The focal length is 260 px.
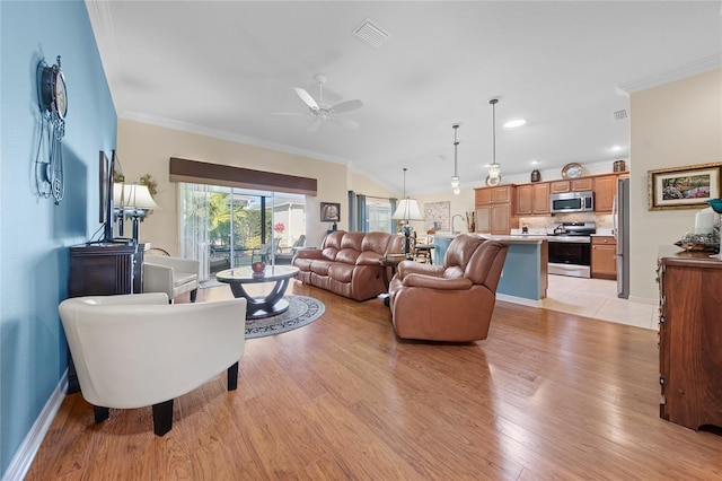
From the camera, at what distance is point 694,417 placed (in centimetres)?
130

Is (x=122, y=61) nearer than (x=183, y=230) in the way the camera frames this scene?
Yes

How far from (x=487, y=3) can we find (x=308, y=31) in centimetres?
162

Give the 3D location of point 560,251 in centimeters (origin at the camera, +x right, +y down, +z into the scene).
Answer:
(426, 23, 564)

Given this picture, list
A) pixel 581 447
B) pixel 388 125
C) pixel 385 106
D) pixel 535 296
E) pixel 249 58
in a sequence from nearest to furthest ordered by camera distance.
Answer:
pixel 581 447 < pixel 249 58 < pixel 535 296 < pixel 385 106 < pixel 388 125

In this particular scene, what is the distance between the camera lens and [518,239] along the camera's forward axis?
11.4 ft

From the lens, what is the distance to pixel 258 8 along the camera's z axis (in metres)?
2.29

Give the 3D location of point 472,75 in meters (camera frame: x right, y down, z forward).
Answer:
(1.37, -2.04, 3.25)

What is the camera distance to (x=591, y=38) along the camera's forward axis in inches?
104

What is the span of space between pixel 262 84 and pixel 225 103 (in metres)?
0.89

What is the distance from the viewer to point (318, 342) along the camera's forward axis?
2377 mm

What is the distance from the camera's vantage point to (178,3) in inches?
88.9

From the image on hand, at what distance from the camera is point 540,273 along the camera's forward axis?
3.51 metres

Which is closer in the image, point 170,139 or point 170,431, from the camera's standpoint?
point 170,431

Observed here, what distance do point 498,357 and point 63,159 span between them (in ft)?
11.1

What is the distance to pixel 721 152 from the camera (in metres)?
2.93

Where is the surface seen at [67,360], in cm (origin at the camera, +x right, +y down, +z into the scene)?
(-193, 79, 173)

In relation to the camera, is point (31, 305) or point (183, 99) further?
point (183, 99)

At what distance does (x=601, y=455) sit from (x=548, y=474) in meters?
0.31

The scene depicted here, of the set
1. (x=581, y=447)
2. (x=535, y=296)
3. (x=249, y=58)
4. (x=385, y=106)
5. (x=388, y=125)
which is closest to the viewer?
(x=581, y=447)

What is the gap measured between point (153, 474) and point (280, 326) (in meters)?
1.65

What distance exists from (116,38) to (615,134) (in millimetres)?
7406

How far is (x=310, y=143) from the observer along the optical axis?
18.7 feet
